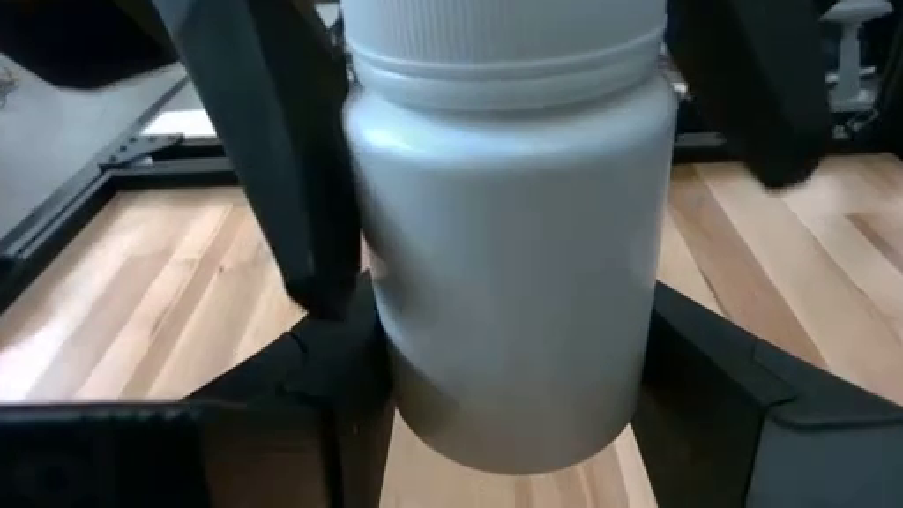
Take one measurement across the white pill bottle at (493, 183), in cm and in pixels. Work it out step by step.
Real span ≈ 3.6 cm
Endpoints: (359, 190), (669, 174)
Apparent span = √((669 − 359)² + (190 − 174)²) = 310 px
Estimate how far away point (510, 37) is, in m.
0.050
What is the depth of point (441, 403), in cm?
7.6
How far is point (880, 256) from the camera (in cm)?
40.3
